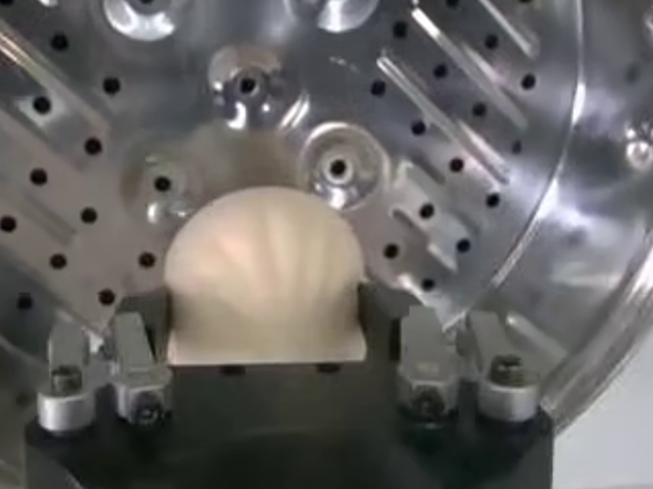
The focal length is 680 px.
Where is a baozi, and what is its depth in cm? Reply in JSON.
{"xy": [267, 269], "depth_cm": 23.0}
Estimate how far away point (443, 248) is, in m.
0.295
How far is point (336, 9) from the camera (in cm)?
26.5
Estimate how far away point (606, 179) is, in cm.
25.4
